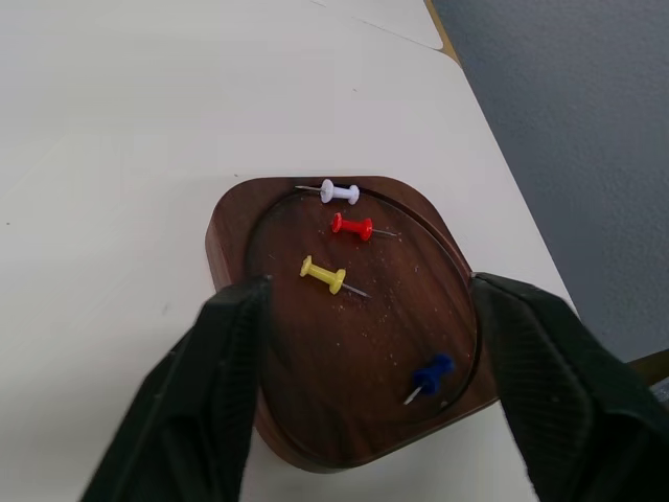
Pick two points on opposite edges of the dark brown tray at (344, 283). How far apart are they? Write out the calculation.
Actual size ≈ 10.5 cm
Endpoints: (313, 177), (394, 451)
Size in the image = √((394 − 313)² + (451 − 177)²) = 286 px
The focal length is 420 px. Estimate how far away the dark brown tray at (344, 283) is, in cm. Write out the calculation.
Distance = focal length × actual size / size in the image = 420 × 10.5 / 286 = 15.4 cm
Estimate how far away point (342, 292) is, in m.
0.15
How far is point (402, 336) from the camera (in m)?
0.15
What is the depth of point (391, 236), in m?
0.18
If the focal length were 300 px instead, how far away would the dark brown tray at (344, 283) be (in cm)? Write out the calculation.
Distance = focal length × actual size / size in the image = 300 × 10.5 / 286 = 11.0 cm
